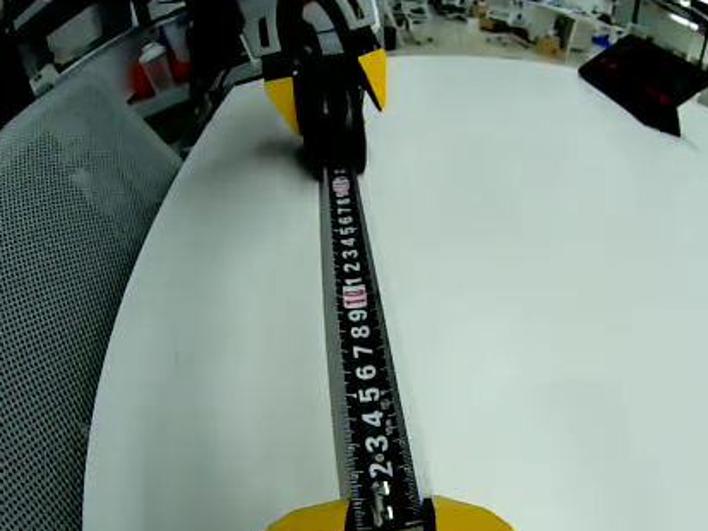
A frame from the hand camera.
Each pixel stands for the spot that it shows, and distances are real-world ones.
> What is the distance between the spot at pixel <511, 72> and the spot at pixel <352, 310>, measured point to point? Reply in plain English.
Straight line: 46.8 cm.
> Okay, the spot at pixel <223, 442> versus the spot at pixel <511, 72>: which one's closer to the camera? Reply in plain English.
Should be the spot at pixel <223, 442>.
> The spot at pixel <196, 509>: less than 8 cm from camera? (Y/N)
N.
> Tell me how far into the scene the spot at pixel <580, 86> sits, measured from the camera. Reply in plain English.
Around 41.8 cm.
